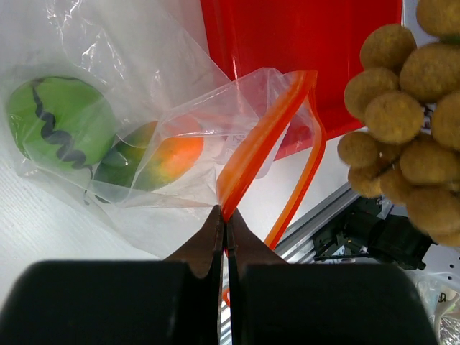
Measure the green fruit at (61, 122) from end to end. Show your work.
Physical size ≈ 8.8 cm
Endpoints: (60, 170), (63, 77)
Size in pixels = √((63 - 60)² + (170 - 77)²) = 93 px
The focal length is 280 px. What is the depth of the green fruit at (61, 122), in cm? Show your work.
Depth = focal length × physical size / size in pixels = 280 × 8.8 / 93 = 26.5 cm
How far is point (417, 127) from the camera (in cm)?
11.3
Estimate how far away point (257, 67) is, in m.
0.380
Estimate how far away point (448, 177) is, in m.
0.114
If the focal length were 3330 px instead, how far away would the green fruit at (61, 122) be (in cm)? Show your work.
Depth = focal length × physical size / size in pixels = 3330 × 8.8 / 93 = 315.1 cm
